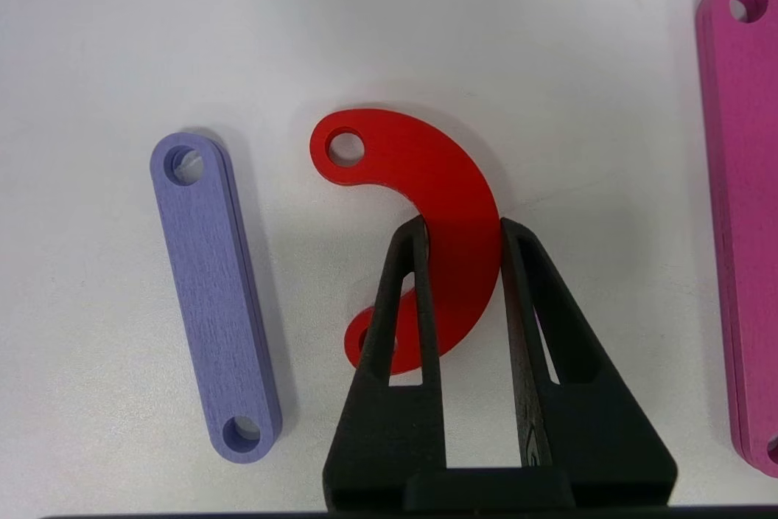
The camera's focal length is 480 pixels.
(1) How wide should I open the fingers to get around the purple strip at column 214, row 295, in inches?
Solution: Around 0.8 in, I'd say.
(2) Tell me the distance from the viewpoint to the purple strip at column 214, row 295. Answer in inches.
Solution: Roughly 4.9 in from the viewpoint.
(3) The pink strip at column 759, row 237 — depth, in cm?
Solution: Somewhere near 11.9 cm.
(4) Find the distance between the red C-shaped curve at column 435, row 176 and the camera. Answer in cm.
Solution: About 11.5 cm.
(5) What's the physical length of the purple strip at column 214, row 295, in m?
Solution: I make the purple strip at column 214, row 295 about 0.088 m.
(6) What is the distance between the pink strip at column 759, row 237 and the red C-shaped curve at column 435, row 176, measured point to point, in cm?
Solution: Close to 8.3 cm.
